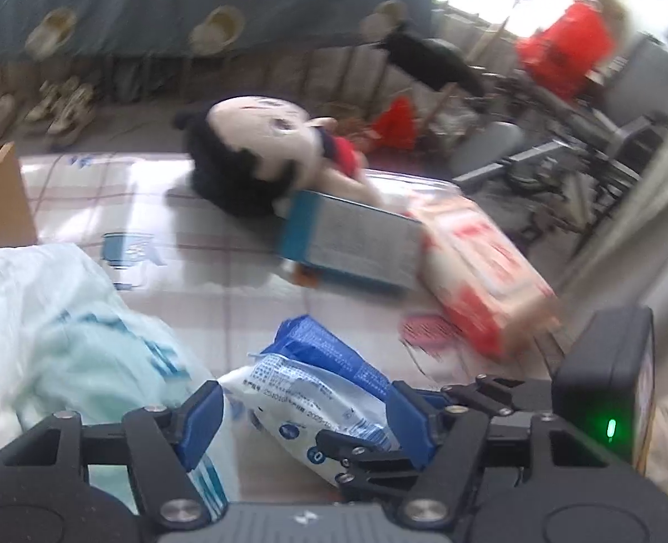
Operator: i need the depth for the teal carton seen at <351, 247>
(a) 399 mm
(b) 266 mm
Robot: (a) 399 mm
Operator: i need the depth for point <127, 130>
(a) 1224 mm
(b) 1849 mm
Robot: (a) 1224 mm
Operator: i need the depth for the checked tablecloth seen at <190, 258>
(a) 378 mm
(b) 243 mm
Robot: (a) 378 mm
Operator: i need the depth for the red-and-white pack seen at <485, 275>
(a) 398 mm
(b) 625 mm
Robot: (a) 398 mm
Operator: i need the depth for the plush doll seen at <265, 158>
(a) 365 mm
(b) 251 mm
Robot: (a) 365 mm
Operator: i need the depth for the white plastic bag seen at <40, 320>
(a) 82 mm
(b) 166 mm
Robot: (b) 166 mm
